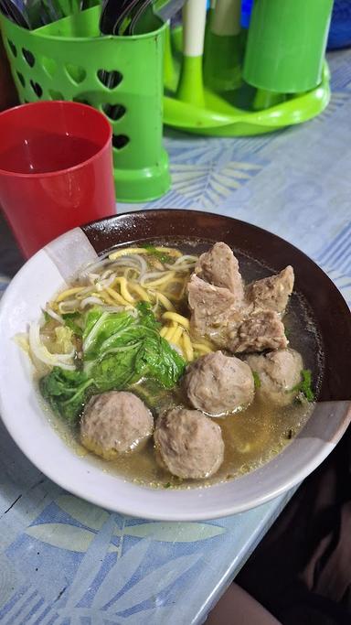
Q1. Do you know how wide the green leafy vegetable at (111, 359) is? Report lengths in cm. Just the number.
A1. 4.9

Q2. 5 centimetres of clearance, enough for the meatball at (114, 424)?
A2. yes

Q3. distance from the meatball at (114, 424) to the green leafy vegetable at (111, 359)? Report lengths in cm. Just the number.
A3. 5.3

